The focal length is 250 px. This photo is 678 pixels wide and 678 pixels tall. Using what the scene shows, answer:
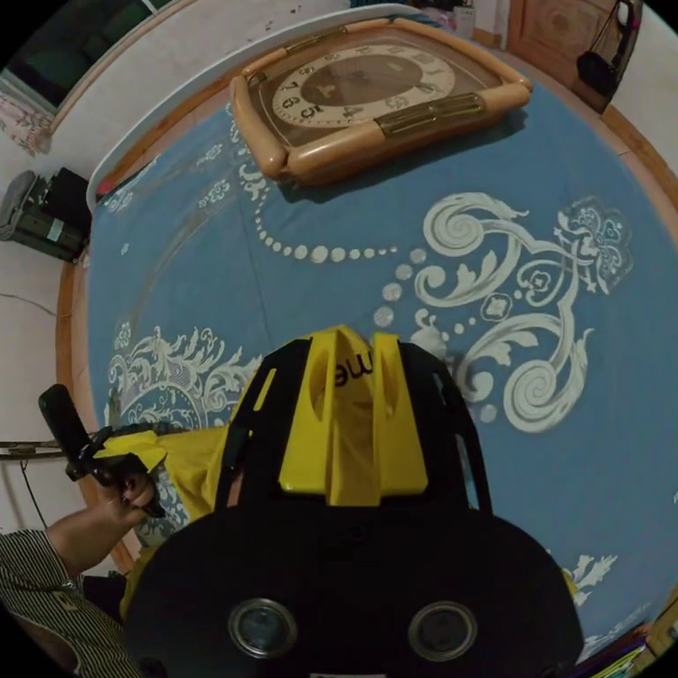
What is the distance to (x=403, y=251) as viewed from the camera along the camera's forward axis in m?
0.22

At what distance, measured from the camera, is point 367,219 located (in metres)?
0.23

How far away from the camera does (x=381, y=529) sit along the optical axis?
0.04 m

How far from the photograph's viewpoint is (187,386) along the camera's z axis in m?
0.26

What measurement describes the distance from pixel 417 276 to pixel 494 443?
0.16 metres

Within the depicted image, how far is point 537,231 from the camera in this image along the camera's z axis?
0.608 feet

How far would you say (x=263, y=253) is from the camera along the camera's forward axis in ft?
0.83

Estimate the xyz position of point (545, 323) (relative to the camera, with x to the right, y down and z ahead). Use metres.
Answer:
(0.183, -0.015, 0.175)

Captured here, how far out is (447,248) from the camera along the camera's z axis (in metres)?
0.21

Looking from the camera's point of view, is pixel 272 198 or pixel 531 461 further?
pixel 272 198

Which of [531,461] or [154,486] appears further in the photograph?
[154,486]

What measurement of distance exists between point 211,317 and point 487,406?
290 mm

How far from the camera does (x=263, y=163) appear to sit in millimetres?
214

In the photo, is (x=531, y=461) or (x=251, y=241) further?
(x=251, y=241)

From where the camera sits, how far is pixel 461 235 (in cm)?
20.4

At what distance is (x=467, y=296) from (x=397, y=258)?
2.81 inches

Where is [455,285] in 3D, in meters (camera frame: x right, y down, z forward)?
(0.102, -0.047, 0.200)

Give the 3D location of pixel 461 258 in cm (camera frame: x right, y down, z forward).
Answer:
(10.9, -7.3, 20.2)

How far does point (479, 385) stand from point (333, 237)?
0.19m

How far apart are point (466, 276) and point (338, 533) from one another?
0.21m

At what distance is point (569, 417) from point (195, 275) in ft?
1.41
